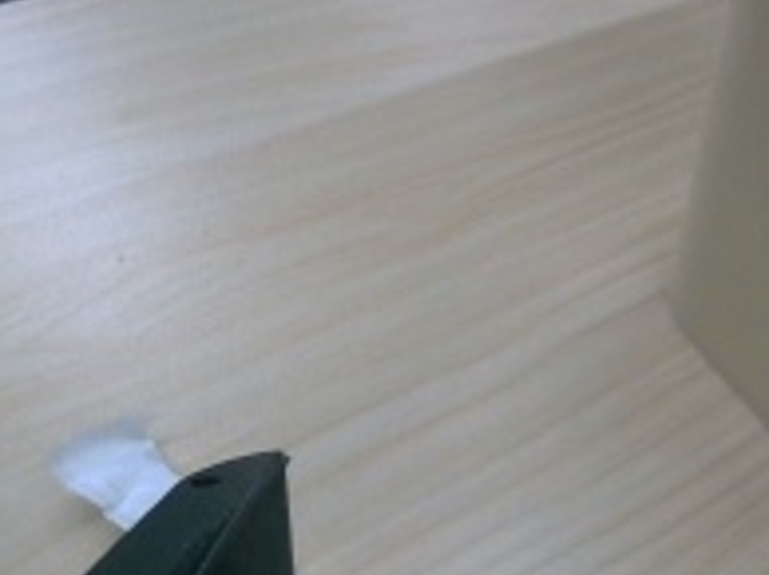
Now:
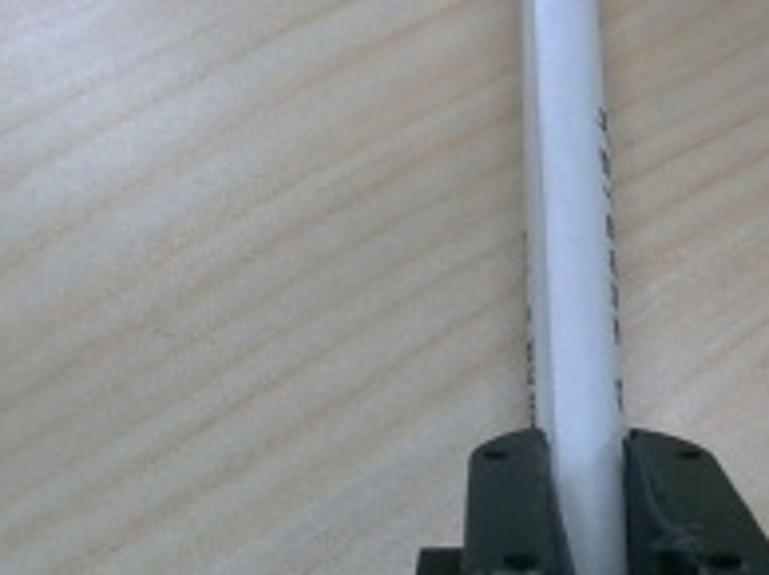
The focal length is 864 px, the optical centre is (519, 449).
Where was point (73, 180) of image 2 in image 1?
hidden
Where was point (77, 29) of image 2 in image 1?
[158, 432]
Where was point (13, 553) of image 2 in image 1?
out of view
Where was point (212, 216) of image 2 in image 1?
out of view
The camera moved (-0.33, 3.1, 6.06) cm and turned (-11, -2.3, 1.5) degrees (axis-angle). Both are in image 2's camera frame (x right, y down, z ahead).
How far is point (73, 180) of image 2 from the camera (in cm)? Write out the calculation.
Same point in image 1: hidden, so can't triangulate
Depth by eye: about 13.7 cm
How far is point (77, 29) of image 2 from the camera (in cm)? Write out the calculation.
Same point in image 1: (158, 432)
Lens distortion: small
Corrected for the turn = (158, 432) rotated by (11, 2.3, -1.5) degrees = (188, 274)
Disparity in y = 274 - 29 = 245 px
Pixels from centre = 274 - 449 = -175 px
Depth = (focal length * move down - pixels from centre * move ahead) / disparity = (864 * 3.1 - (-175) * 6.06) / 245 = (2678.4 - (-1060.5)) / 245 = 3738.9 / 245 = 15.3 cm
